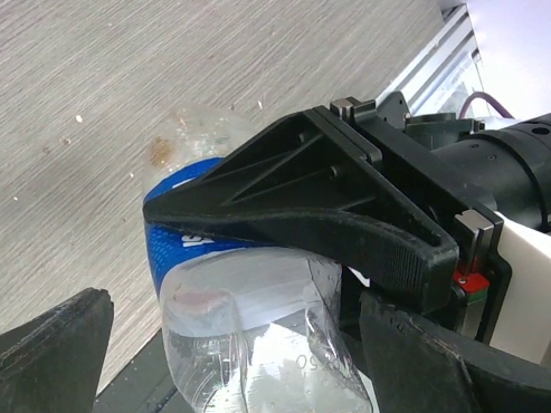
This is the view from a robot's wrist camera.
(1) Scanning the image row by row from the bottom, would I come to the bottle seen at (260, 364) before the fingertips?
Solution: Yes.
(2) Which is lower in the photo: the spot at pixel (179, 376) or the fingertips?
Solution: The spot at pixel (179, 376).
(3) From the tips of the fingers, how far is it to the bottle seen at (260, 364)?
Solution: Approx. 36 millimetres.
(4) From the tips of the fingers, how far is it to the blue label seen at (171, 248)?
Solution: Approx. 34 millimetres.
